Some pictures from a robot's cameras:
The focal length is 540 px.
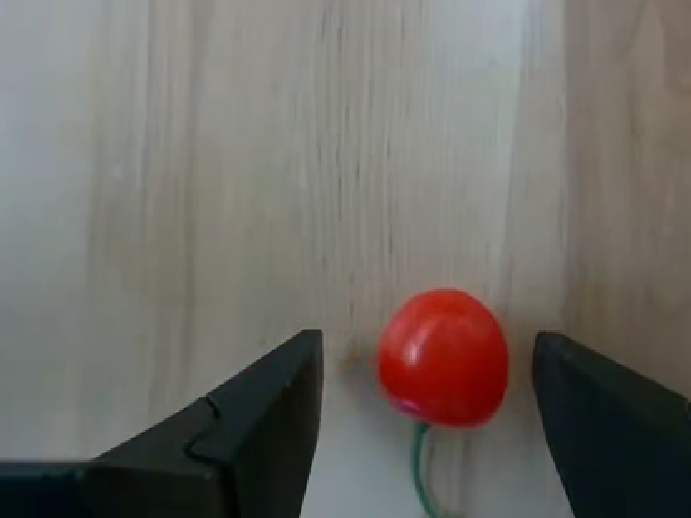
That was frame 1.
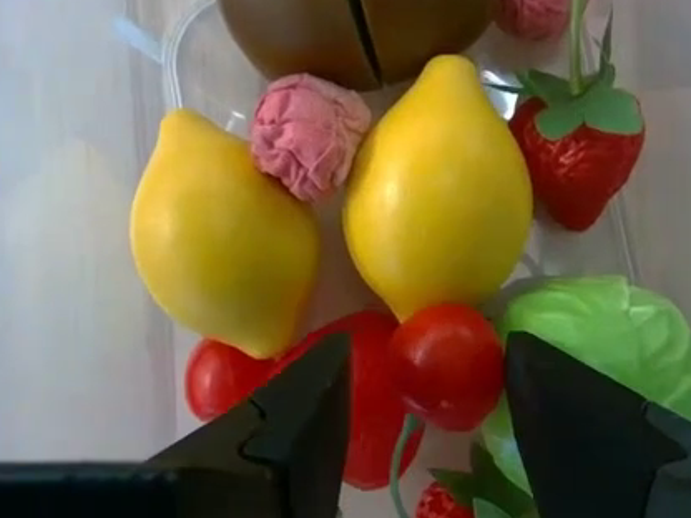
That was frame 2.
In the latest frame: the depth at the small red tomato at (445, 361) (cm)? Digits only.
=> 9.9
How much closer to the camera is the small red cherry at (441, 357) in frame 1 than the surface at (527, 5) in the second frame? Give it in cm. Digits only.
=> 2.9
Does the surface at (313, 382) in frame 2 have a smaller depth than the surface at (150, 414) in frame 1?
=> Yes.
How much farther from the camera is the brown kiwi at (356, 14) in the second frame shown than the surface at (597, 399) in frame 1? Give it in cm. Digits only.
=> 3.3
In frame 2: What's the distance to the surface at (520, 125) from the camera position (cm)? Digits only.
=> 12.1
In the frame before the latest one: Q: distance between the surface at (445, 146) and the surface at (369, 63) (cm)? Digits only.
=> 2.3
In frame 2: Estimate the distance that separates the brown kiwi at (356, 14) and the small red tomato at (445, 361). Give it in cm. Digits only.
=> 7.2
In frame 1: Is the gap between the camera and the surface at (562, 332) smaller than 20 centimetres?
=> Yes.
